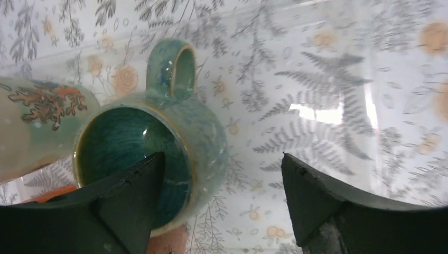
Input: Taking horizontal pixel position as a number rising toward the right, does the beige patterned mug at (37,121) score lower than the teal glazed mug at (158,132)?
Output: yes
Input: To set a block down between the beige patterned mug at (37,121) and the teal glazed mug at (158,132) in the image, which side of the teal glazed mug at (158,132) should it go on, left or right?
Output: left
